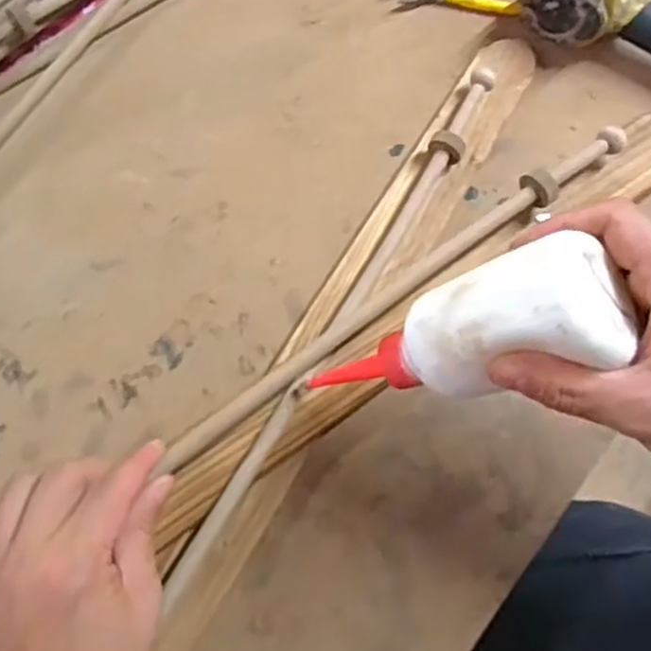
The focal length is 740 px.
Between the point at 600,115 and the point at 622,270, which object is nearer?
the point at 622,270

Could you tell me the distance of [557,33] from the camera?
54.2 centimetres

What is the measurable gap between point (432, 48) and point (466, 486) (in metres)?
0.331

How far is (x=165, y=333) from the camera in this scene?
0.484m

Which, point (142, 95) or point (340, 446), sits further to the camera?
point (142, 95)

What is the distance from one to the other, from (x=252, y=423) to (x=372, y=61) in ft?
0.998

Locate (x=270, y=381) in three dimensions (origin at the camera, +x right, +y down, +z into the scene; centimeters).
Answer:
(-3.3, 3.1, 44.1)

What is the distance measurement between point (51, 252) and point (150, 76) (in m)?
0.158

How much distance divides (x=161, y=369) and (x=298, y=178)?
6.68 inches

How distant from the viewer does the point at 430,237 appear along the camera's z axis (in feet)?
1.643

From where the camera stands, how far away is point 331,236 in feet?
1.676

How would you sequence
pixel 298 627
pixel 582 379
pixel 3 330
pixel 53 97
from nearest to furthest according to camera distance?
pixel 582 379, pixel 298 627, pixel 3 330, pixel 53 97

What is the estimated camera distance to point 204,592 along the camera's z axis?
42.5 centimetres

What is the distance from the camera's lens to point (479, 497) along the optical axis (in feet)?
1.487

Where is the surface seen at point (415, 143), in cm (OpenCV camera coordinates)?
(6.5, -13.4, 53.2)

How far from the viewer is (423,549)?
44.2 cm

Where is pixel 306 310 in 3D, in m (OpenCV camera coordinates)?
(-0.013, -0.011, 0.488)

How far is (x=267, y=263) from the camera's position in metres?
0.507

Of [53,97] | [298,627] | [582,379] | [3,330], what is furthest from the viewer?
[53,97]

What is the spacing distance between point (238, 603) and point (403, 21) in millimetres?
437

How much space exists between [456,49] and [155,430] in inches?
14.38

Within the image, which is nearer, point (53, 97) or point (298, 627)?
point (298, 627)

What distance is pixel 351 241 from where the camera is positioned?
506mm
